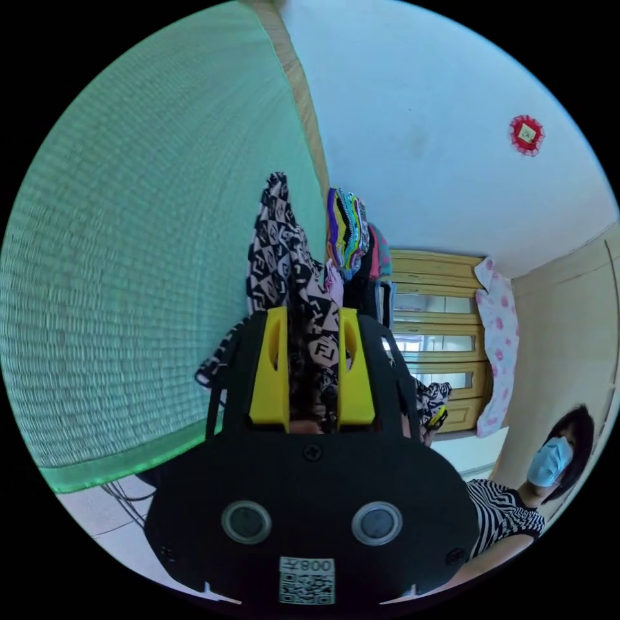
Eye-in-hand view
Operator: What's the distance from my viewpoint to the spot at (351, 268)?
Robot: 4.3 ft
Operator: The spot at (336, 183) is how far from the camera?
Robot: 3.4 ft
Operator: Estimate the distance between the camera and the spot at (468, 333).
Robot: 5.4 ft
Operator: Estimate the real-world distance between the spot at (336, 183) and the spot at (247, 440).
Robot: 4.5 ft
Operator: Depth to the spot at (325, 203), please.
Robot: 2.9 ft
